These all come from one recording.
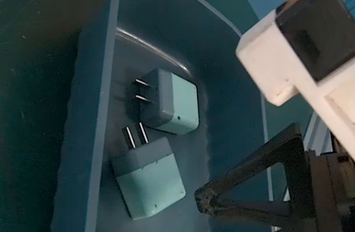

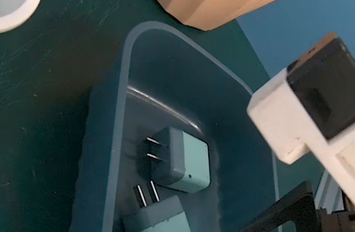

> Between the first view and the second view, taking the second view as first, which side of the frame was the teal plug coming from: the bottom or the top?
the bottom
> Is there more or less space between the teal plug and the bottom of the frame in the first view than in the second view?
more
